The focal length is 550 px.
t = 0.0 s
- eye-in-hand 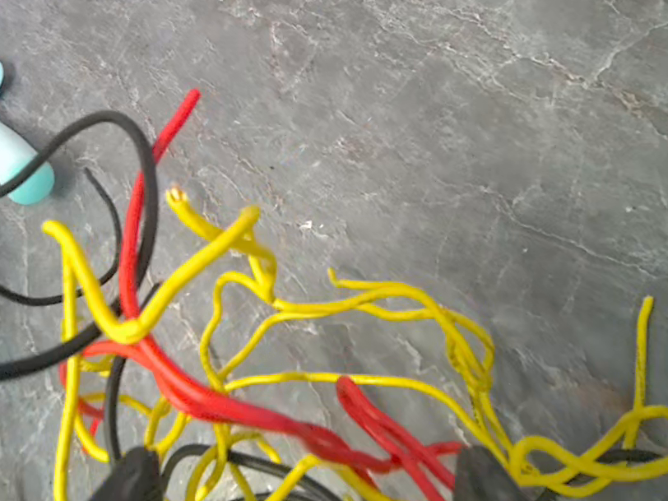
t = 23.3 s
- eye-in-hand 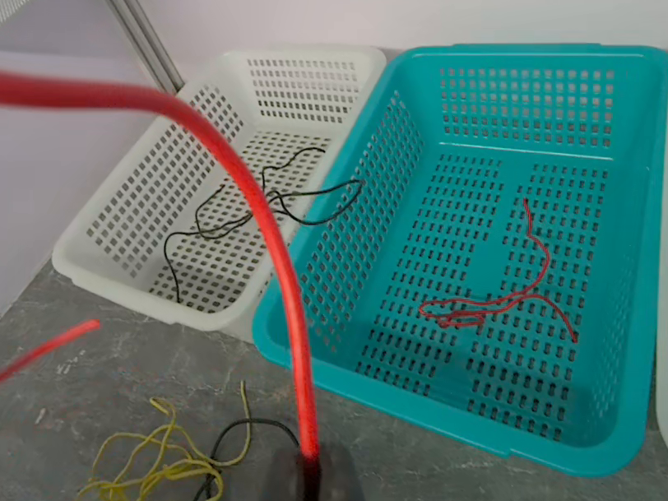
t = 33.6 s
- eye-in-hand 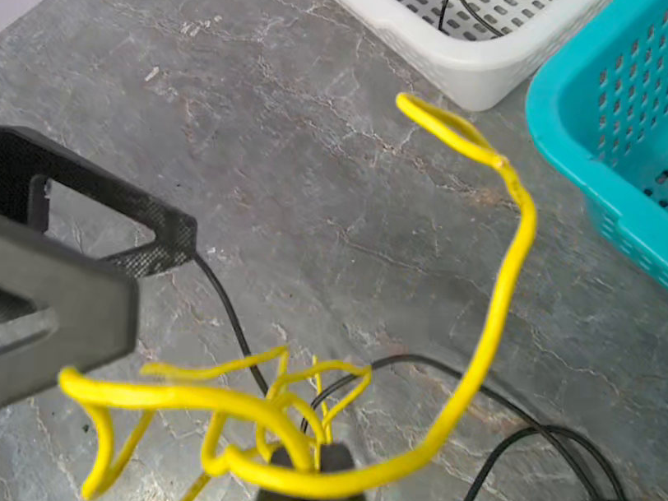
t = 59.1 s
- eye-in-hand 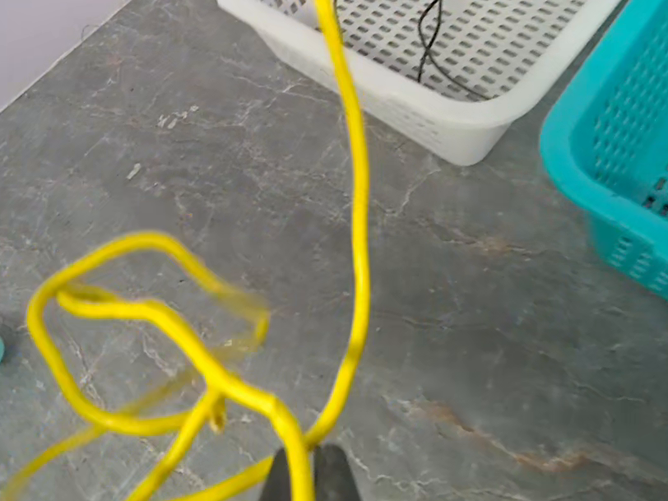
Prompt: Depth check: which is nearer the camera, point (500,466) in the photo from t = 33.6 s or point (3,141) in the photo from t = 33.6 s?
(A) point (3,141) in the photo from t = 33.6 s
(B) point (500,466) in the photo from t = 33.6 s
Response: A

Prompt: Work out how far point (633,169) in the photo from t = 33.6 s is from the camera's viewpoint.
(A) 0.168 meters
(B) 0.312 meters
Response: B

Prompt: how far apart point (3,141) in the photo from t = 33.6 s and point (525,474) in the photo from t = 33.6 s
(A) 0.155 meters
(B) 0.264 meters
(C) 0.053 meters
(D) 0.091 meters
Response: B

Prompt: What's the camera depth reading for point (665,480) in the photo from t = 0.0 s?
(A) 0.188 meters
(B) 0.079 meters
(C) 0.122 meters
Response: A

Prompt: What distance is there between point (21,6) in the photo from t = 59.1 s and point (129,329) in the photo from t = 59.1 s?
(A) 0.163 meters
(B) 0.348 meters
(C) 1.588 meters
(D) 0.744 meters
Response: B

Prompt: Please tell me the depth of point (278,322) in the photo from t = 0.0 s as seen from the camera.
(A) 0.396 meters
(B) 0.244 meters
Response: B

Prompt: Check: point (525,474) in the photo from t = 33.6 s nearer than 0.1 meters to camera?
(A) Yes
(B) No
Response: B

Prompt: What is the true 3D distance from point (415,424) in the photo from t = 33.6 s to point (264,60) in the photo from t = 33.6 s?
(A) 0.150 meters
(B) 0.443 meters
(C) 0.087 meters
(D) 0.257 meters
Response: D

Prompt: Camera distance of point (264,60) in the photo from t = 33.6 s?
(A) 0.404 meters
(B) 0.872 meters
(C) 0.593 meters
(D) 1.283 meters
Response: A

